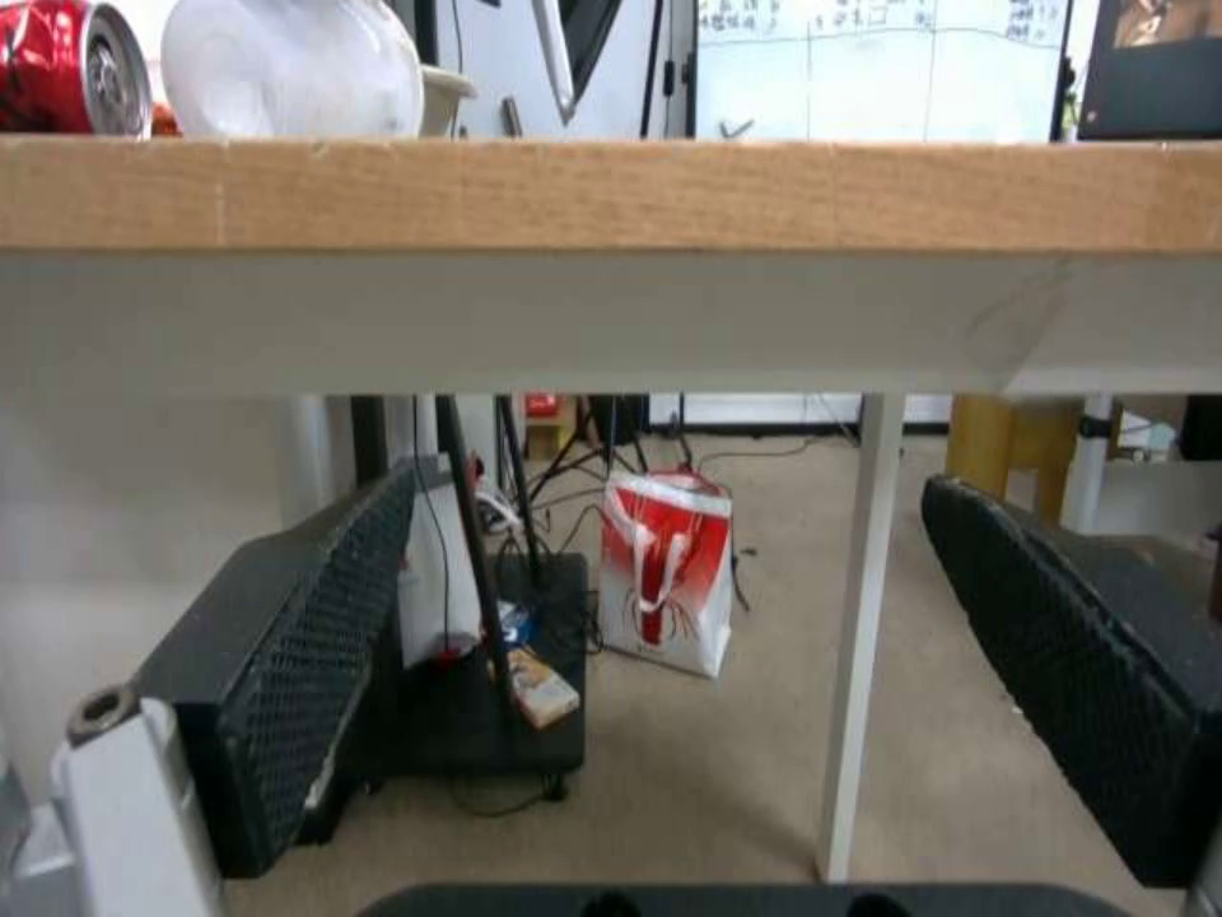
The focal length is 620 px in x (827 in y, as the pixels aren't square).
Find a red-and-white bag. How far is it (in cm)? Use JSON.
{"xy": [663, 577], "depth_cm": 136.7}
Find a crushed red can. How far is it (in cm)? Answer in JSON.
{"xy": [74, 74], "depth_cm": 26.3}
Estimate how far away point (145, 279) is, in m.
0.186
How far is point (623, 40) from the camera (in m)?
2.638
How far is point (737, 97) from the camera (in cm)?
247.4
